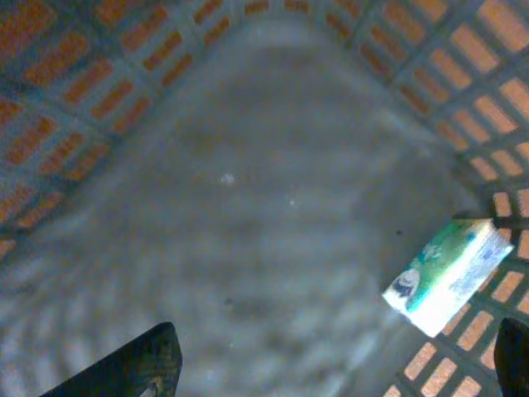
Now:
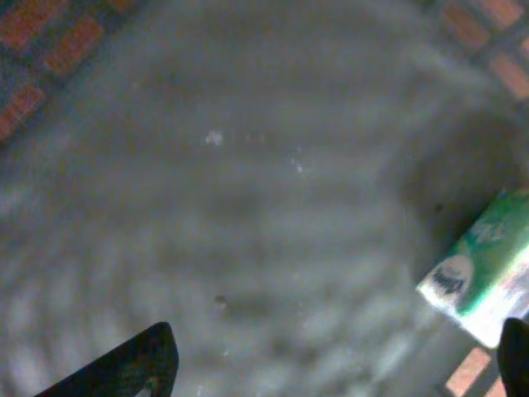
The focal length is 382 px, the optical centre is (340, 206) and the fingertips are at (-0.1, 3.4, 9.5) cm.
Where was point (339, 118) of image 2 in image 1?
[322, 165]
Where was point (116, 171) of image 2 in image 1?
[153, 202]
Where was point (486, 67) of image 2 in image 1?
[432, 128]
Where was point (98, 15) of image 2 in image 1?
[149, 91]
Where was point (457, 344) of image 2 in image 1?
[413, 339]
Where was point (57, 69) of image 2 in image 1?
[118, 130]
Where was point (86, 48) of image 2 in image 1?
[138, 114]
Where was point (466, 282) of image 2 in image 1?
[413, 289]
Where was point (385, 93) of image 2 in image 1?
[357, 146]
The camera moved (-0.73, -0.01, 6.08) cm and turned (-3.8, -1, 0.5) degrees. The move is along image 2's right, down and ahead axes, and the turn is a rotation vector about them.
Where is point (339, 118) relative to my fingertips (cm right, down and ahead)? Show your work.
In image 1: (322, 165)
Lens distortion: small
Without the rotation = (322, 165) rotated by (3.8, 1, -0.5) degrees = (328, 139)
Disparity in y = 139 − 118 = 21 px
Pixels from centre = 139 − 206 = -67 px
Depth = (focal length × move down − pixels from centre × move ahead) ÷ disparity = (382 × (-0.01) − (-67) × 6.08) ÷ 21 = (-3.82 − (-407.36)) ÷ 21 = 403.54 ÷ 21 = 19.2 cm
Right of the camera = (x − centre x) × depth ÷ focal length = (339 − 340) × 19.2 ÷ 382 = -0.1 cm
Down from the camera = (y − centre y) × depth ÷ focal length = (118 − 206) × 19.2 ÷ 382 = -4.4 cm
Offset = (right, down, depth) − fingertips = (-0.1, -4.4, 19.2) − (-0.1, 3.4, 9.5) = (0.0, -7.8, 9.7) cm
If I closed now, would that point be between the fingertips? no
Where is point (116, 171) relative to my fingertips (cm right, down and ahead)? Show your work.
In image 1: (153, 202)
Lens distortion: small
Without the rotation = (153, 202) rotated by (3.8, 1, -0.5) degrees = (161, 178)
Disparity in x = 161 − 116 = 45 px
Pixels from centre = 161 − 340 = -179 px
Depth = (focal length × move right − pixels from centre × move ahead) ÷ disparity = (382 × (-0.73) − (-179) × 6.08) ÷ 45 = (-278.86 − (-1088.32)) ÷ 45 = 809.46 ÷ 45 = 18.0 cm
Right of the camera ≈ -10.7 cm
Down from the camera ≈ -1.7 cm
Offset = (right, down, depth) − fingertips = (-10.7, -1.7, 18.0) − (-0.1, 3.4, 9.5) = (-10.6, -5.1, 8.5) cm
If I closed now, would that point be between the fingertips? no
